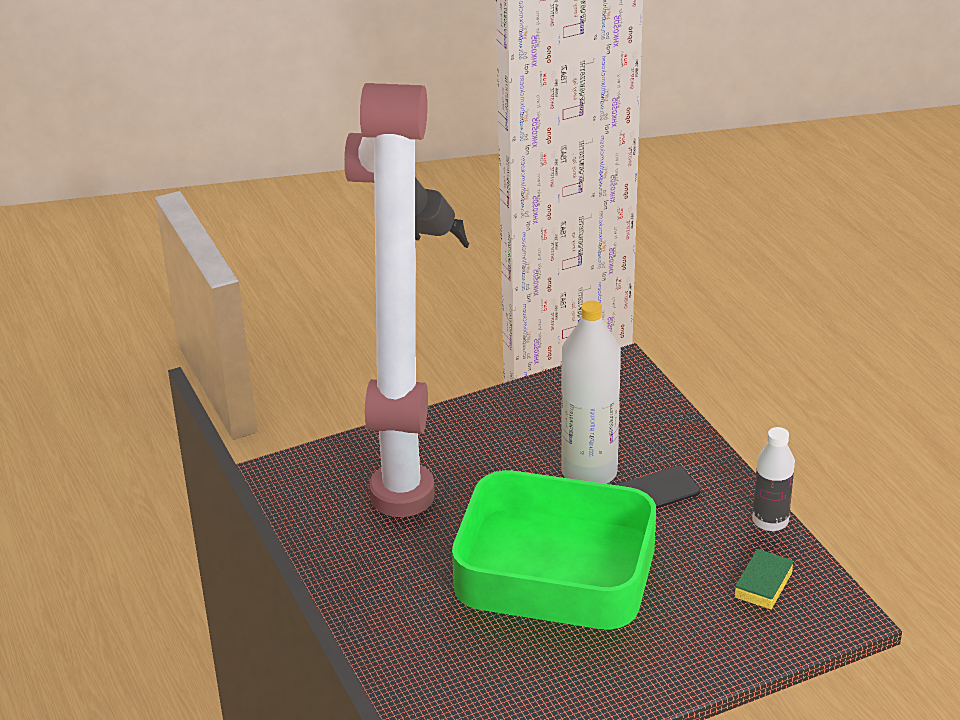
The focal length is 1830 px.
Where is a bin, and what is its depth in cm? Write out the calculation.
Location: (555, 549)
Opposite edges: (457, 533), (650, 564)
Size in pixels = √((650 − 457)² + (564 − 533)²) = 195 px
True size ≈ 28.3 cm
Depth = focal length × true size ÷ size in pixels = 1830 × 28.3 ÷ 195 = 265.6 cm
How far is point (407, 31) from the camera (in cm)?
504.9
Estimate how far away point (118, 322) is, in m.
4.687
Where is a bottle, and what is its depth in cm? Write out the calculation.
Location: (590, 399)
Opposite edges: (562, 392), (619, 392)
Size in pixels = 619 − 562 = 57 px
True size ≈ 8.5 cm
Depth = focal length × true size ÷ size in pixels = 1830 × 8.5 ÷ 57 = 272.9 cm
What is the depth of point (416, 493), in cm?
278.6
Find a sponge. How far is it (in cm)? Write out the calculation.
Location: (764, 579)
Opposite edges: (745, 568), (782, 589)
Size in pixels = √((782 − 745)² + (589 − 568)²) = 43 px
True size ≈ 6.2 cm
Depth = focal length × true size ÷ size in pixels = 1830 × 6.2 ÷ 43 = 263.9 cm
